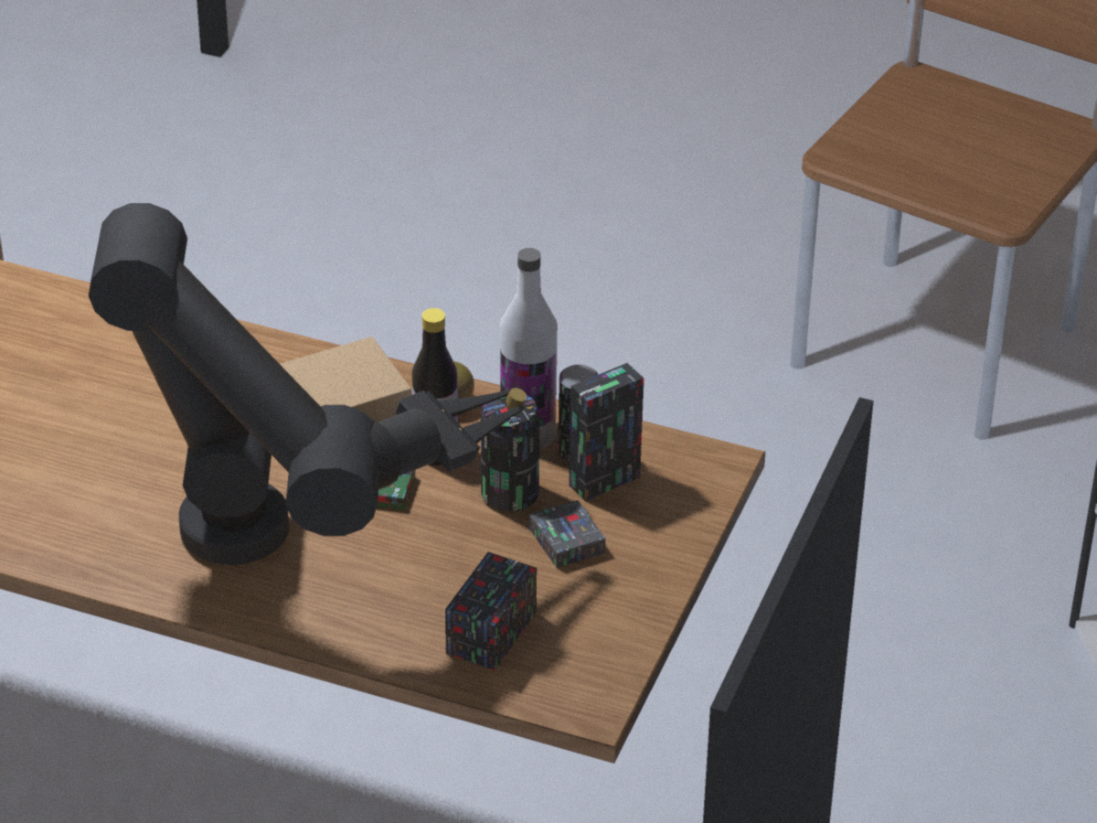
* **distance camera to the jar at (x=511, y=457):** 3.81 m
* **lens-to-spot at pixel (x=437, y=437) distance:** 3.57 m
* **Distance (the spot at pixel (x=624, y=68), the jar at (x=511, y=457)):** 2.61 m
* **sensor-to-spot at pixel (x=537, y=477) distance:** 3.86 m
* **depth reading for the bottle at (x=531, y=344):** 3.85 m
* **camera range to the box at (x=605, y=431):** 3.83 m
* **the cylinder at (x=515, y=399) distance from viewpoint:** 3.69 m
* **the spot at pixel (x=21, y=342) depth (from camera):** 4.14 m
